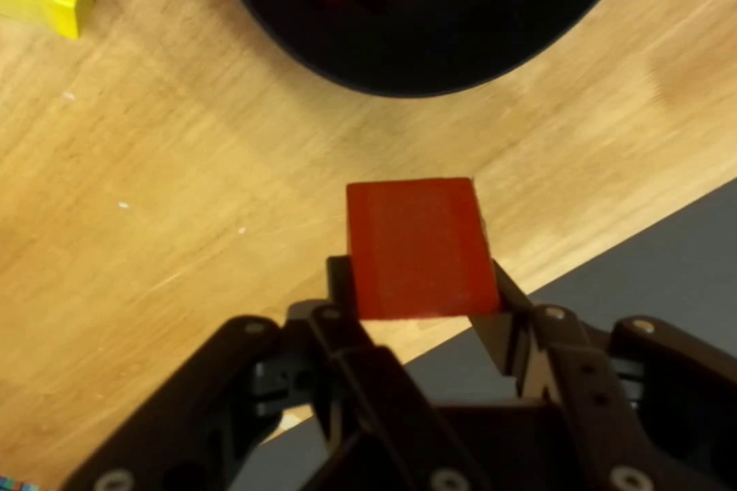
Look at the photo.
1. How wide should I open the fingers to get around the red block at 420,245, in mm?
About 40mm.
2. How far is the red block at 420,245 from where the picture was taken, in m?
About 0.14m.
